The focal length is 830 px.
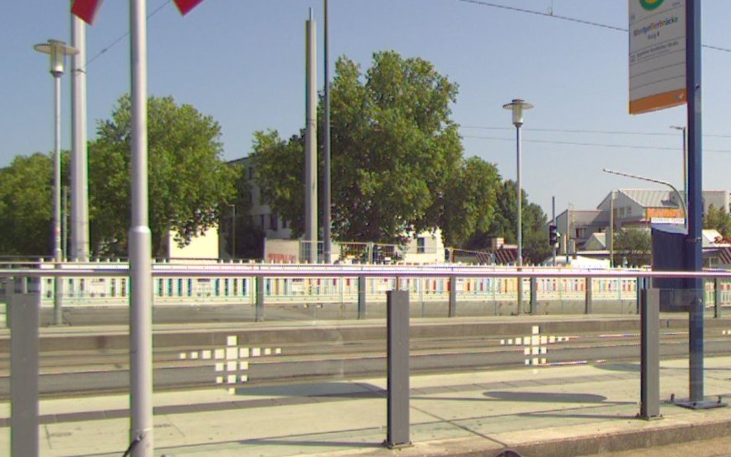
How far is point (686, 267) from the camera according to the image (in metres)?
5.80

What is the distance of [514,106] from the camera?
58.6 ft

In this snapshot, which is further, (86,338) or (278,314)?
(278,314)

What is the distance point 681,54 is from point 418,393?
3.33 m

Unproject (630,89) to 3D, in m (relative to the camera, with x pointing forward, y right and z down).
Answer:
(6.92, 2.28, -1.15)

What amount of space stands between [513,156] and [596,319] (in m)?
4.08

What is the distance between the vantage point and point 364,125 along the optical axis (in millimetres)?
65566

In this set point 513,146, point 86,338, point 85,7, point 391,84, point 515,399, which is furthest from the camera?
point 391,84

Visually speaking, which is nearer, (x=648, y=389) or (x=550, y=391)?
(x=648, y=389)

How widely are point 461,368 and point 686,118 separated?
3393 millimetres

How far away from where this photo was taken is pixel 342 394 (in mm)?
6455

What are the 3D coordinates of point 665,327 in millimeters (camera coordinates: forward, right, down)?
(14654, 5541, 1758)

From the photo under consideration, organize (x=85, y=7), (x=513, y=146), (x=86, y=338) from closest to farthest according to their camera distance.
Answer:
(x=85, y=7) < (x=86, y=338) < (x=513, y=146)

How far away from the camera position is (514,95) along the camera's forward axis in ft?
58.4

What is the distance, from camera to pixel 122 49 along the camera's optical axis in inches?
173

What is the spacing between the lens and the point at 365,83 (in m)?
68.1

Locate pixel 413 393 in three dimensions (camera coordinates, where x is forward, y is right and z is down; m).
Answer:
(6.50, 0.39, 1.25)

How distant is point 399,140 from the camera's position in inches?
2588

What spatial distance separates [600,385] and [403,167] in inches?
2242

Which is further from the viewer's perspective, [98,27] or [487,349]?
[487,349]

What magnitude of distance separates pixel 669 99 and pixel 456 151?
62.4 m

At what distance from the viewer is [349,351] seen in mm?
10757

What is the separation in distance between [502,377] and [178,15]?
13.9 ft
